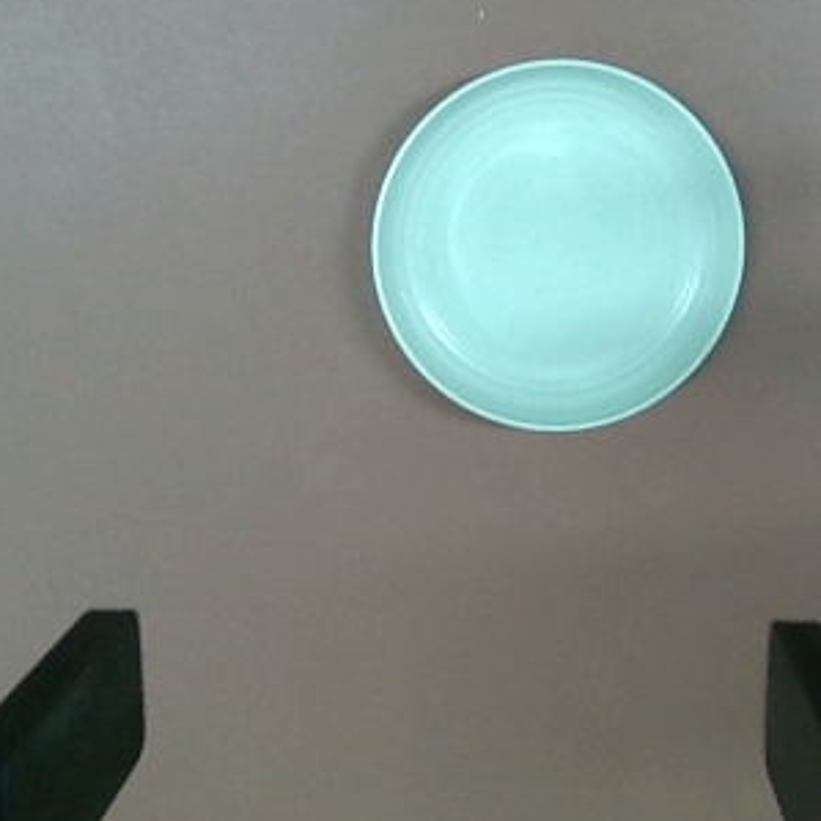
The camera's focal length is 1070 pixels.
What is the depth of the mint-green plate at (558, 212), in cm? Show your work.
Actual size ≈ 17.9 cm
Endpoints: (558, 61), (558, 429)
Apparent size = 429 − 61 = 368 px
Distance from the camera = focal length × actual size / apparent size = 1070 × 17.9 / 368 = 52.0 cm
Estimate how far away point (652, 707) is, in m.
0.567
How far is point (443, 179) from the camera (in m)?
0.520
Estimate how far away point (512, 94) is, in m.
0.513
